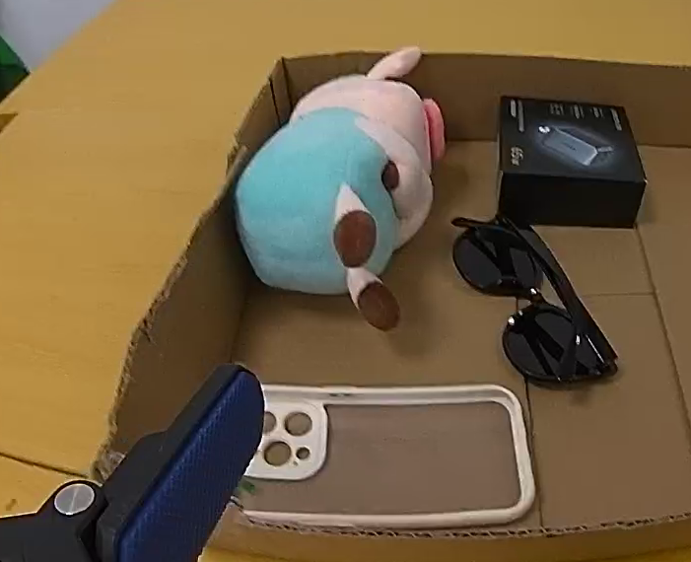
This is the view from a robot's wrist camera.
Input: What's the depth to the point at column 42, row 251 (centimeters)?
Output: Roughly 45.4 cm from the viewpoint.
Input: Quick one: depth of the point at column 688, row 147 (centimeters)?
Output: That's 44.9 cm.
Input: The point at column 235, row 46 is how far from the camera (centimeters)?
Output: About 68.9 cm from the camera.
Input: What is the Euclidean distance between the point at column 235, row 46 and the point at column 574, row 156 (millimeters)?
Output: That's roughly 468 mm.
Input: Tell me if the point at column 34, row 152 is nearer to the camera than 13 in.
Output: No
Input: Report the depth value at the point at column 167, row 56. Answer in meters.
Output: I'd estimate 0.691 m.
